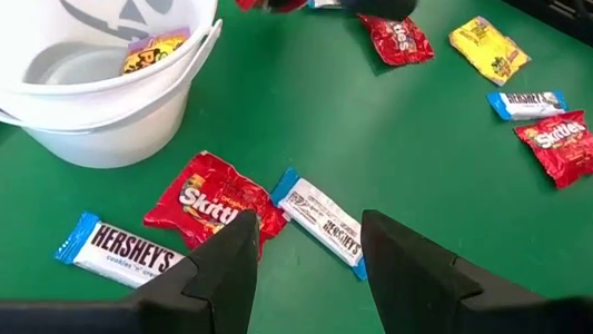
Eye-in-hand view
The photo places the white bucket at pixel [79, 74] at a depth of 27.1 centimetres.
distance from the white bucket at pixel [79, 74] to point [356, 244] is roughly 24.8 centimetres
The camera sees the red packet at pixel [207, 199] at a depth of 25.1 centimetres.
The yellow packet at pixel [152, 51] and point [415, 323] differ in depth, and the closer of them is point [415, 323].
Looking through the camera, point [356, 244] is about 26.6 centimetres away.
Between the yellow packet at pixel [152, 51] and point [217, 18], the distance is 10.0 centimetres.
Point [115, 65] and the red packet at pixel [207, 199] are 13.5 centimetres apart.
In camera coordinates, point [498, 53] has a depth of 40.2 centimetres.
